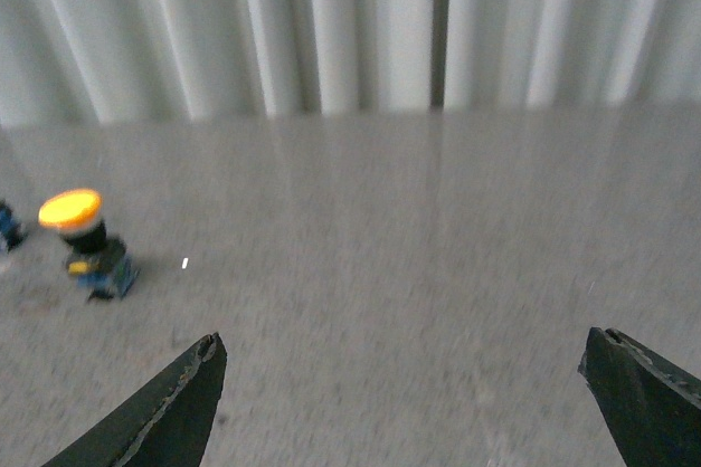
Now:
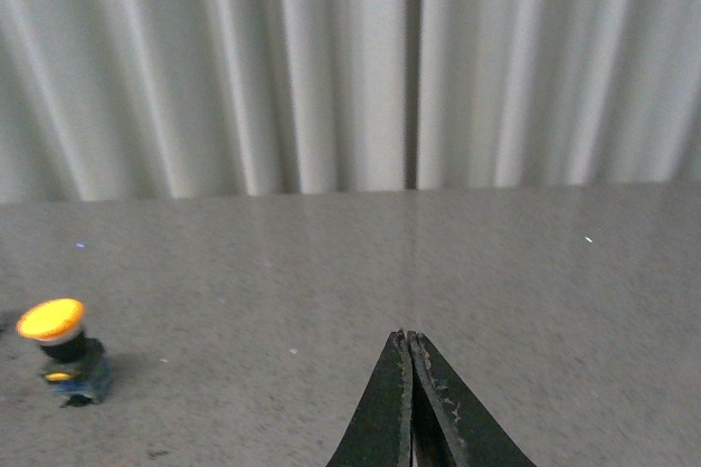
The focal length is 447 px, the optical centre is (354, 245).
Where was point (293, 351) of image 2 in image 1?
[315, 254]
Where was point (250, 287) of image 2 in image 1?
[271, 198]
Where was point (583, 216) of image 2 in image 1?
[622, 132]
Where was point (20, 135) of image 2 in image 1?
[33, 52]
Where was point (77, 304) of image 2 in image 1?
[95, 197]
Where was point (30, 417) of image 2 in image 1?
[56, 309]
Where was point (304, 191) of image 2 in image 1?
[325, 110]
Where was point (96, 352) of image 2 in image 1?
[117, 249]
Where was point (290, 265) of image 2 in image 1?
[311, 177]
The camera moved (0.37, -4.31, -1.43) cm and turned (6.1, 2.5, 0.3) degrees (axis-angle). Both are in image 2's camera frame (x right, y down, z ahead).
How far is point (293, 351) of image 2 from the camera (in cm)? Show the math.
Same point in image 1: (315, 254)
Lens distortion: small
Without the rotation = (315, 254) rotated by (-6.1, -2.5, -0.3) degrees = (295, 302)
Disparity in y = 302 - 351 = -49 px
Pixels from centre = 302 - 245 = 57 px
Depth = (focal length * move down - pixels from centre * move ahead) / disparity = (447 * (-4.31) - 57 * (-1.43)) / (-49) = (-1926.57 - (-81.51)) / (-49) = -1845.06 / (-49) = 37.7 cm
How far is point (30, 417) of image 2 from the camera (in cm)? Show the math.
Same point in image 1: (56, 309)
Lens distortion: small
Without the rotation = (56, 309) rotated by (-6.1, -2.5, -0.3) degrees = (20, 363)
Disparity in y = 363 - 417 = -54 px
Pixels from centre = 363 - 245 = 118 px
Depth = (focal length * move down - pixels from centre * move ahead) / disparity = (447 * (-4.31) - 118 * (-1.43)) / (-54) = (-1926.57 - (-168.74)) / (-54) = -1757.83 / (-54) = 32.6 cm
